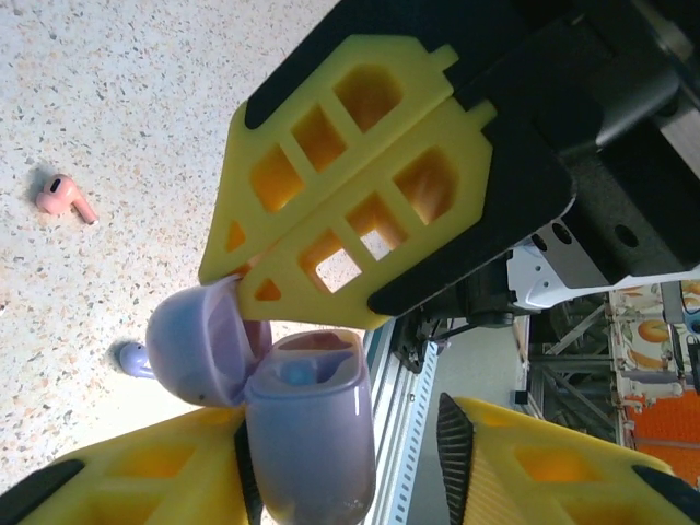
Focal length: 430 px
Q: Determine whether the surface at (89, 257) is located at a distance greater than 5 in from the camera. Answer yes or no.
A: Yes
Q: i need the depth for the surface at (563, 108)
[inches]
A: 2.5 in
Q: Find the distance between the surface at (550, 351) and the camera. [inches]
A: 140.4 in
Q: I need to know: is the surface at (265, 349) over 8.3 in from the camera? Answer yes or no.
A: No
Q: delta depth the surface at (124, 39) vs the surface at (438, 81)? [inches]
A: 8.3 in
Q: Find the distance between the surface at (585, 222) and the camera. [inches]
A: 4.0 in
